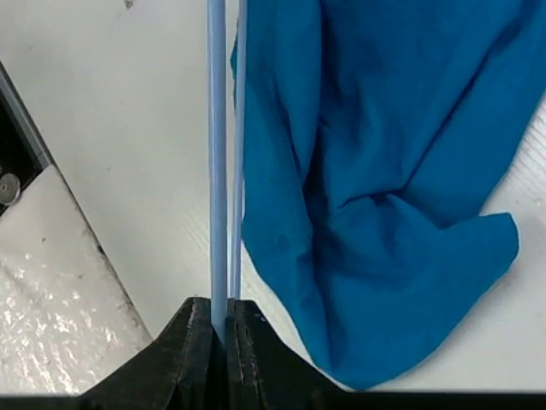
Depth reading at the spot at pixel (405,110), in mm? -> 322
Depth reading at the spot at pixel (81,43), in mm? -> 467
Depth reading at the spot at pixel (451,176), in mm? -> 311
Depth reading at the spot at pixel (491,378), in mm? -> 302
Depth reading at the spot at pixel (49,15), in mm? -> 489
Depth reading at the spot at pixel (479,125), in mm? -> 309
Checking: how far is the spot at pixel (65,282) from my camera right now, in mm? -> 429
